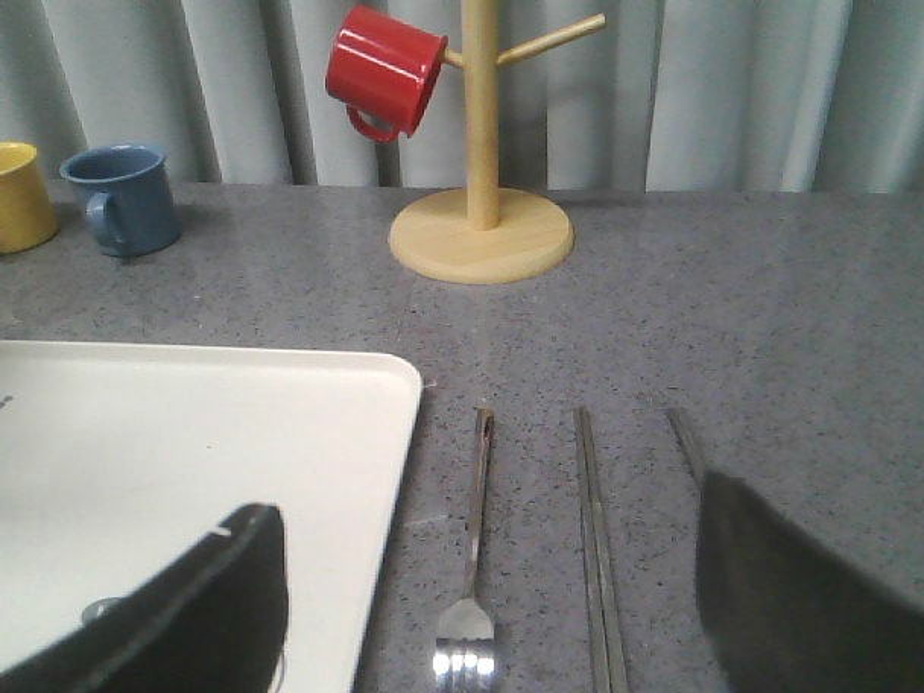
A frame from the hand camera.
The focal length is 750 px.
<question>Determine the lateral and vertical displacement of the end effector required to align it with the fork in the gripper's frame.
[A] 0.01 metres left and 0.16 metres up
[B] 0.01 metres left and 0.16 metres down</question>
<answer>B</answer>
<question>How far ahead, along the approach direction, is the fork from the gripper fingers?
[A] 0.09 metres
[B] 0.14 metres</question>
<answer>B</answer>
